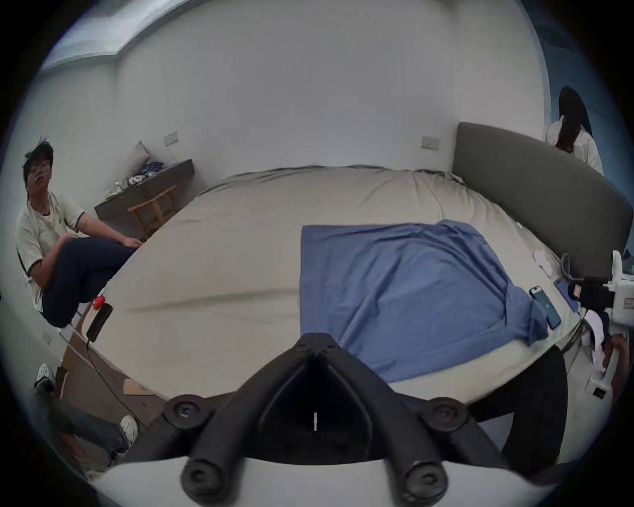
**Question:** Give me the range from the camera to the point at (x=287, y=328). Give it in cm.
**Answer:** about 33.4 cm

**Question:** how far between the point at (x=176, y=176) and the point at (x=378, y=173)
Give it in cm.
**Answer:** about 153.4 cm

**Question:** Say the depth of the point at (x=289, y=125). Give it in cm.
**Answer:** about 115.8 cm

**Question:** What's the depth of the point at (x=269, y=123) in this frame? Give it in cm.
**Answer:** about 114.2 cm

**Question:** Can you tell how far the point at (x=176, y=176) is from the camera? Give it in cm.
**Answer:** about 111.8 cm

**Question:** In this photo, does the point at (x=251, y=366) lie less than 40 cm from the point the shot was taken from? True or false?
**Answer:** true

